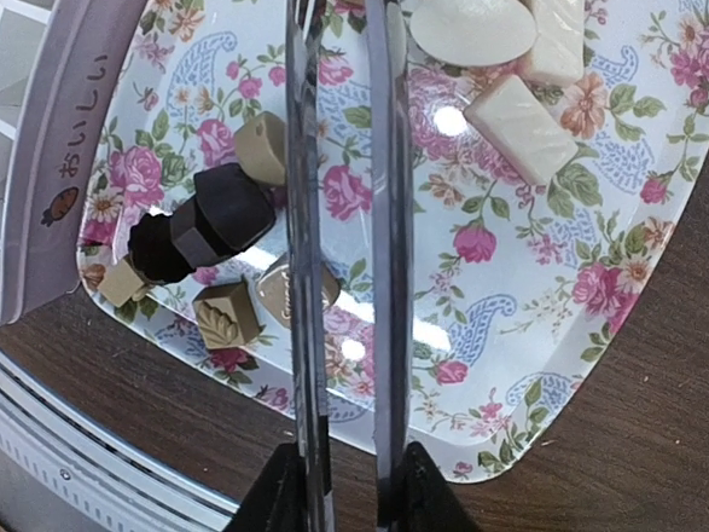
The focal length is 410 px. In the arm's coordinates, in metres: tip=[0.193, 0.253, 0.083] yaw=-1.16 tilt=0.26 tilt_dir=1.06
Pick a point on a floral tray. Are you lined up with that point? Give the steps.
Floral tray: pixel (532, 279)
Spot straight below the gripper: (350, 459)
Gap right in the picture ≈ 0.060 m
Gap up in the picture ≈ 0.026 m
Picture right, in the arm's axes = (cos(yaw), sin(yaw)) = (cos(-1.16), sin(-1.16)) = (0.399, -0.917)
Picture up, in the arm's axes = (-sin(yaw), cos(yaw)) = (0.917, 0.399)
Move = gap right × picture right + gap up × picture up = 0.060 × (0.399, -0.917) + 0.026 × (0.917, 0.399) = (0.048, -0.045) m
New position = tip + move = (0.193, 0.253) + (0.048, -0.045) = (0.241, 0.208) m
Distance to move = √(0.048² + (-0.045)²) = 0.066 m
Lined up (within 0.02 m)? 0.066 ≥ 0.02, so no
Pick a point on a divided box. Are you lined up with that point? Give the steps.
Divided box: pixel (85, 134)
Spot straight below the gripper: (350, 459)
Gap right in the picture ≈ -0.114 m
Gap up in the picture ≈ 0.088 m
Picture right, in the arm's axes = (cos(yaw), sin(yaw)) = (cos(-1.16), sin(-1.16)) = (0.399, -0.917)
Picture up, in the arm's axes = (-sin(yaw), cos(yaw)) = (0.917, 0.399)
Move = gap right × picture right + gap up × picture up = -0.114 × (0.399, -0.917) + 0.088 × (0.917, 0.399) = (0.035, 0.140) m
New position = tip + move = (0.193, 0.253) + (0.035, 0.140) = (0.228, 0.393) m
Distance to move = √(0.035² + 0.140²) = 0.144 m
Lined up (within 0.02 m)? 0.144 ≥ 0.02, so no
